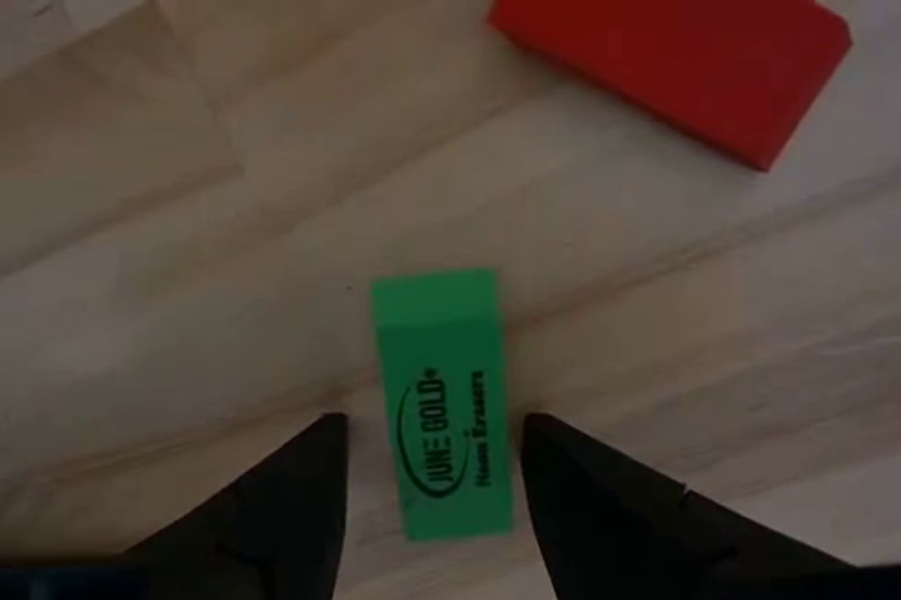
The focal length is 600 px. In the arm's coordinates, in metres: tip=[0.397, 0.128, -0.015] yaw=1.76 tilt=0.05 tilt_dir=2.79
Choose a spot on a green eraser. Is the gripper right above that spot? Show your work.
Green eraser: at (443, 404)
Where the gripper would land: (443, 444)
Offset right in the image: about -0.001 m
Offset up in the image: about 0.010 m
Image right, in the arm's axes = (cos(yaw), sin(yaw)) = (cos(1.76), sin(1.76)) = (-0.188, 0.982)
Image up, in the arm's axes = (-sin(yaw), cos(yaw)) = (-0.982, -0.188)
Move = offset right * image right + offset up * image up = -0.001 * (-0.188, 0.982) + 0.010 * (-0.982, -0.188) = (-0.010, -0.003) m
New position = tip + move = (0.397, 0.128) + (-0.010, -0.003) = (0.387, 0.125) m
Length of the move = sqrt((-0.010)^2 + (-0.003)^2) = 0.010 m
Lined up (within 0.02 m)? 0.010 < 0.02, so yes
